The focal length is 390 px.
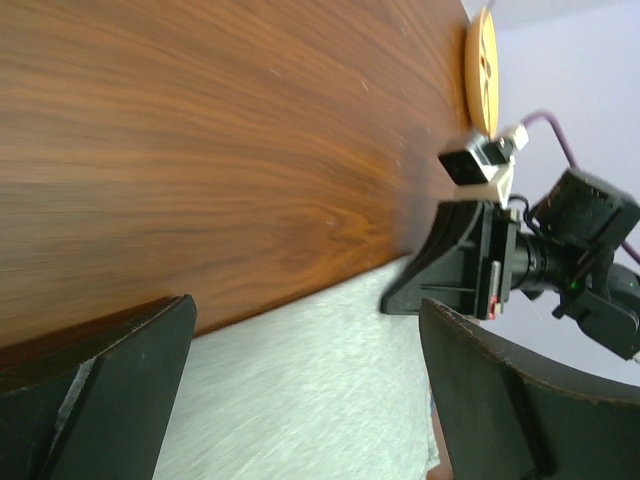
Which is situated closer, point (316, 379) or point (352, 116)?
point (316, 379)

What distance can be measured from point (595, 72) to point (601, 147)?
13.2 cm

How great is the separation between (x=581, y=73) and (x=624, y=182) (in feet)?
0.682

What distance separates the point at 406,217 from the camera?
372 mm

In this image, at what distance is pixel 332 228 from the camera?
253 millimetres

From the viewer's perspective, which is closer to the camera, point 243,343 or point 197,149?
point 197,149

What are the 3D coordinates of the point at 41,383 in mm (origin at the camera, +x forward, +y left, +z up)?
(70, 52, -26)

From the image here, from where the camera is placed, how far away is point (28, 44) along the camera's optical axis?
0.107 metres

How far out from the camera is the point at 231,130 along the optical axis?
174mm

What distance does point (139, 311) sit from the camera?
13.6 centimetres

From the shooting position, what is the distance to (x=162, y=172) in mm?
144

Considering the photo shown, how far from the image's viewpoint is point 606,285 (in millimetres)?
339

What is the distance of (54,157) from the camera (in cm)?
11.2

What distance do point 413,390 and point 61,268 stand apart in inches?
14.01

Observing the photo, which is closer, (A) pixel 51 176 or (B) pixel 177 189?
(A) pixel 51 176

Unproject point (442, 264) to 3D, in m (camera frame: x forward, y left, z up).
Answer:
(0.323, -0.096, -0.018)

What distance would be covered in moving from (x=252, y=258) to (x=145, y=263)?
5.7 centimetres

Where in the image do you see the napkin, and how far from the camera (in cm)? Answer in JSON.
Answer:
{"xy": [300, 400], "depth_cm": 21.8}
